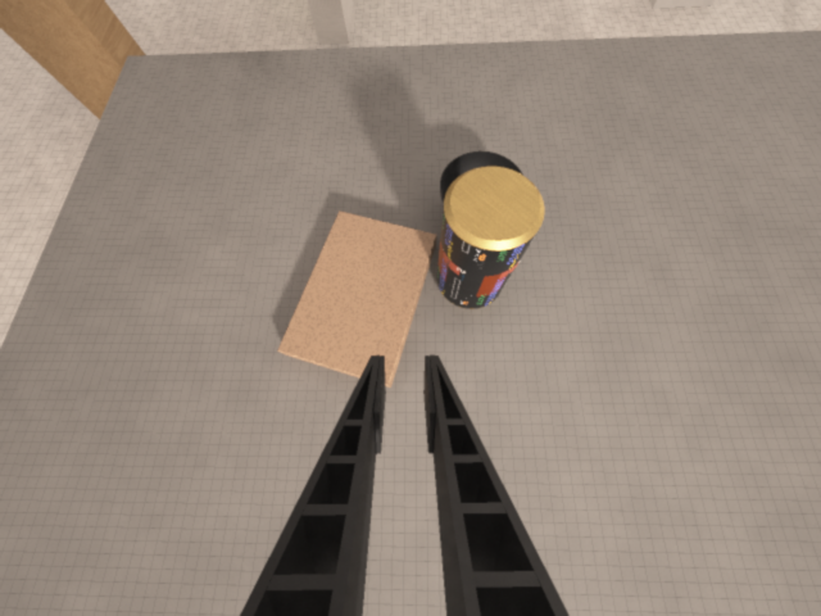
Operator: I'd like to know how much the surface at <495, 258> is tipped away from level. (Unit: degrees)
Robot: 90 deg
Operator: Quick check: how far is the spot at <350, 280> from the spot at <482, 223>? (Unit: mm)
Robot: 148 mm
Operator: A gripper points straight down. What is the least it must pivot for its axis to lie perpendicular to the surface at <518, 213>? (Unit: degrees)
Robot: 0 deg
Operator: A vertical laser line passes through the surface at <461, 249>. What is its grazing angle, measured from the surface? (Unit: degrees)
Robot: 0 deg
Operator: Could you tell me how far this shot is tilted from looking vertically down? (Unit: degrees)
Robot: 19 deg
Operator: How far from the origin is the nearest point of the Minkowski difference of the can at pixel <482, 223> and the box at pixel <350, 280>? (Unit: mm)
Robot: 10 mm
